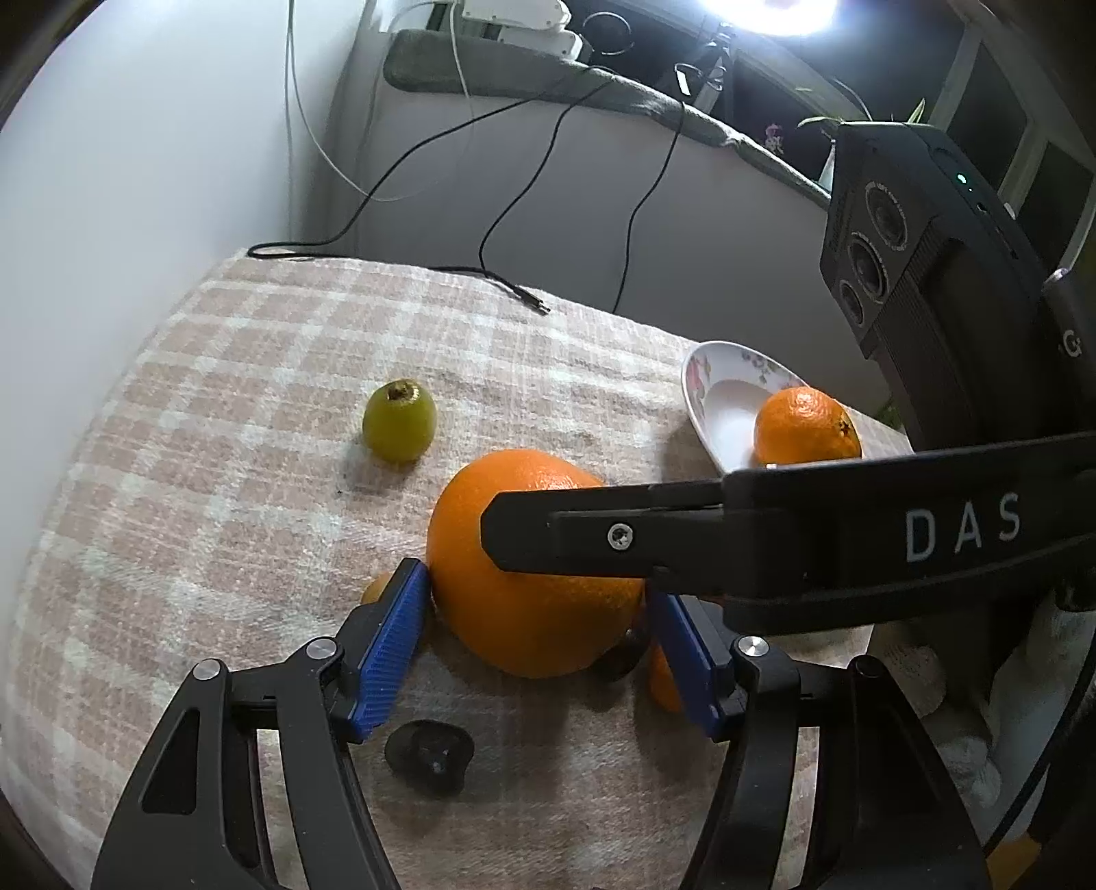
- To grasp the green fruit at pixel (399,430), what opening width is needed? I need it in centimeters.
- ~3.1 cm
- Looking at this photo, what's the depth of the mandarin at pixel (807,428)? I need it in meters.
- ~0.200 m
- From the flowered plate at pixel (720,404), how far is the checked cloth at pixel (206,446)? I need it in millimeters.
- ~291 mm
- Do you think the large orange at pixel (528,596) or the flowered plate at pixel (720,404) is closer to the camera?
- the large orange
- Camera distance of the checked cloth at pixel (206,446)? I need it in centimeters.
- ~14.4 cm
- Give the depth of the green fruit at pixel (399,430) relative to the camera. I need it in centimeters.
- ~16.2 cm
